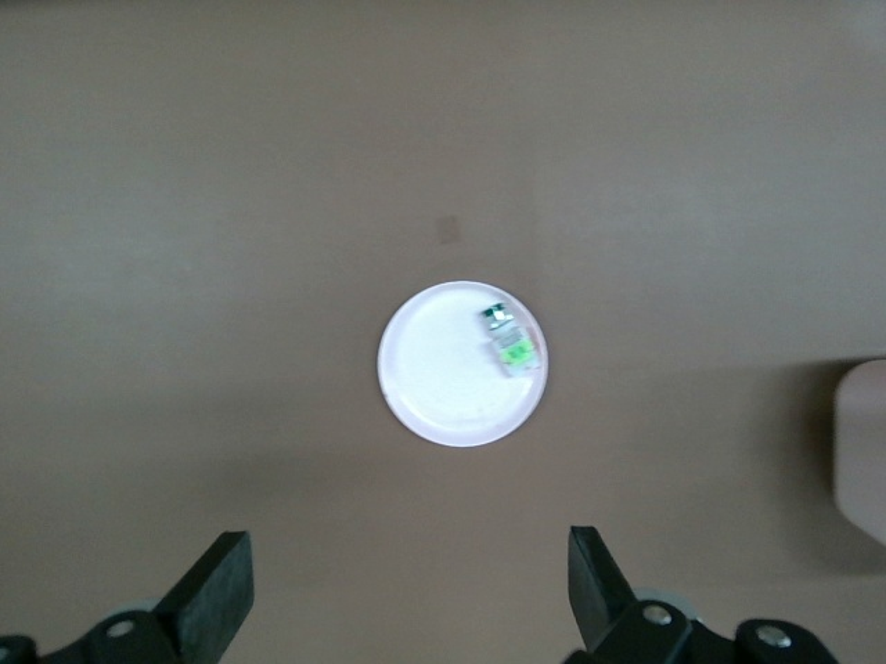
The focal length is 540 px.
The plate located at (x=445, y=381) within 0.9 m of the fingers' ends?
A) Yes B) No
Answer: A
